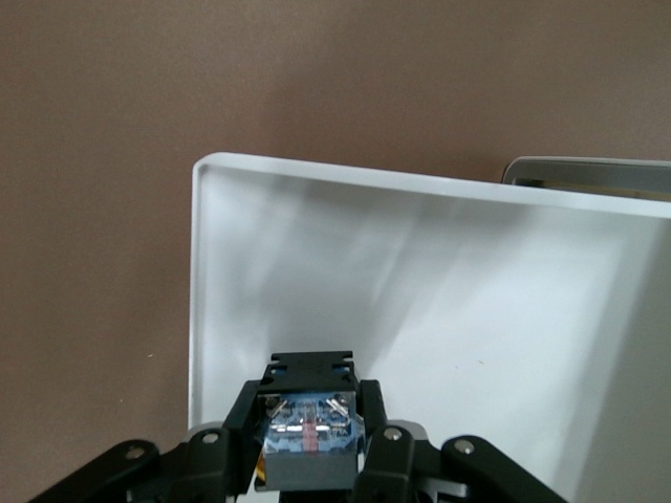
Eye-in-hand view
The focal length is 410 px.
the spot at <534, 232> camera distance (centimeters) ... 18.1
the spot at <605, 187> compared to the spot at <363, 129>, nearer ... spot at <605, 187>
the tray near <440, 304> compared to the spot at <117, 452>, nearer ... spot at <117, 452>
